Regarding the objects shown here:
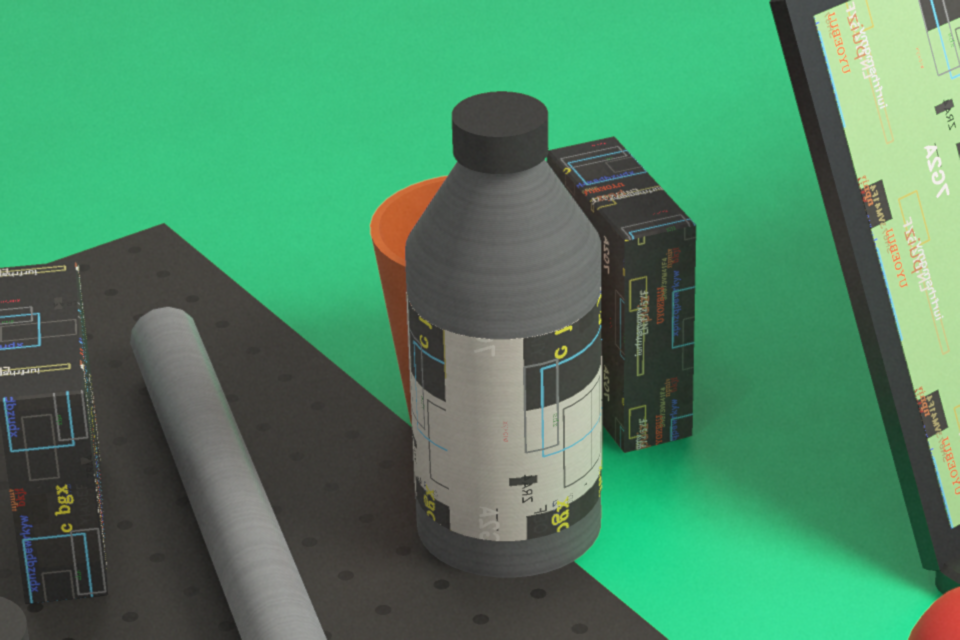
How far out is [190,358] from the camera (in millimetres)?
1016

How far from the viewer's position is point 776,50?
1.27 metres

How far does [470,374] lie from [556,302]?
37 millimetres

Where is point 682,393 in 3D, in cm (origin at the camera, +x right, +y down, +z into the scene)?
(7.1, 2.6, 100.4)

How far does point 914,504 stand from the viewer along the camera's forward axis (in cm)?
92.8

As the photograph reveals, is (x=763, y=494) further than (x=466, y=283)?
Yes

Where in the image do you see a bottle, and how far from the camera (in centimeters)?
[505, 351], 89.9 centimeters

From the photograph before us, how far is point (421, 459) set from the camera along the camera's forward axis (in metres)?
0.94

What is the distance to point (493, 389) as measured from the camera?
0.91 meters

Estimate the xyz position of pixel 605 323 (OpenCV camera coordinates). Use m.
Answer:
(0.043, 0.001, 0.996)

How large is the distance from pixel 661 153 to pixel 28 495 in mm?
372

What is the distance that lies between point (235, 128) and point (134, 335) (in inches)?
7.77

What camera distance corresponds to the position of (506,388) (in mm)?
906

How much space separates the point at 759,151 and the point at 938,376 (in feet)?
0.92

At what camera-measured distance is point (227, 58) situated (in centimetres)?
127.4

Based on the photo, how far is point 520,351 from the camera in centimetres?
89.9

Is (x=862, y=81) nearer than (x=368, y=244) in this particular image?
Yes

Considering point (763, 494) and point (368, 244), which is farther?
point (368, 244)
